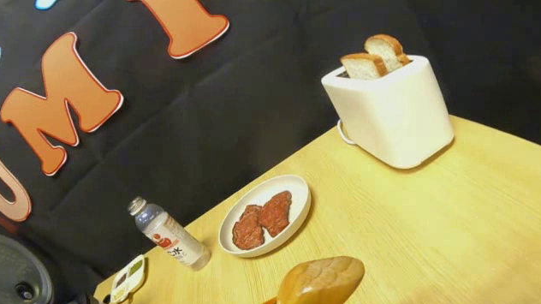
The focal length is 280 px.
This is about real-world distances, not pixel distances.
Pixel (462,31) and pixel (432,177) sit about 510 millimeters from each other.
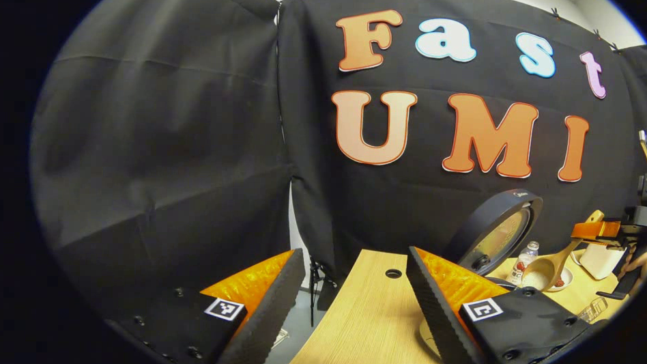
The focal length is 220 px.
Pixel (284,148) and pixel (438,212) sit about 705 millimeters from each other.
